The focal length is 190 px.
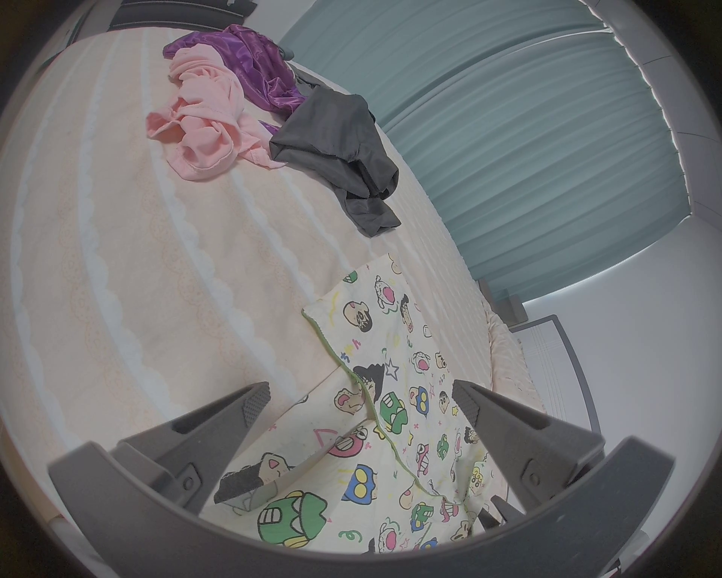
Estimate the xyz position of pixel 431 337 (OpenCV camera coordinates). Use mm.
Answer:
(137, 92, 350)

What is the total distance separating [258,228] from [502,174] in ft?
5.018

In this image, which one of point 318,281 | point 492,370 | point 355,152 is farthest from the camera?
point 492,370

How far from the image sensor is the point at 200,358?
0.347 ft

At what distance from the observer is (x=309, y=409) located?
0.467 feet

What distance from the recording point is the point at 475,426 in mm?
69

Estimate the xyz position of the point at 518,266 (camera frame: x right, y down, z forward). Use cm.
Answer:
(127.3, -17.9, 128.1)

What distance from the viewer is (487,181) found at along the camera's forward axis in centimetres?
108.1

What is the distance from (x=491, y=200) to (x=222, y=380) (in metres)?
1.596

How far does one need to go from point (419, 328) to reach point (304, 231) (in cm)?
24.4

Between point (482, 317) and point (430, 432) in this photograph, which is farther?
point (482, 317)

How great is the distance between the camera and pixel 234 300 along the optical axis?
5.44 inches

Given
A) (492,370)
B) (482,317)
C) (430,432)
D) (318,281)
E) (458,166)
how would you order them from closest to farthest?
(318,281) < (430,432) < (492,370) < (482,317) < (458,166)

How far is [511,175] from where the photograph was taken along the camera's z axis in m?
0.982

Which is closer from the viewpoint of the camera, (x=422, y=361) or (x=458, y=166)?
(x=422, y=361)

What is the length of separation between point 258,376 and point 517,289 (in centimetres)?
189.5

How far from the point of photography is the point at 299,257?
20.2 centimetres

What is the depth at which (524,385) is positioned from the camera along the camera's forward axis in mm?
666

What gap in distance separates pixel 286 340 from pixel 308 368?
3.2 centimetres

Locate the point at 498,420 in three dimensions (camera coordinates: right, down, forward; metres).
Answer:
(0.052, 0.050, 0.055)

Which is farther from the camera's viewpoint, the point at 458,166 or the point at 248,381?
the point at 458,166

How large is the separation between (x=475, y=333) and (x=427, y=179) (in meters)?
1.123

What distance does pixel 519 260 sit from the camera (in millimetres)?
1254
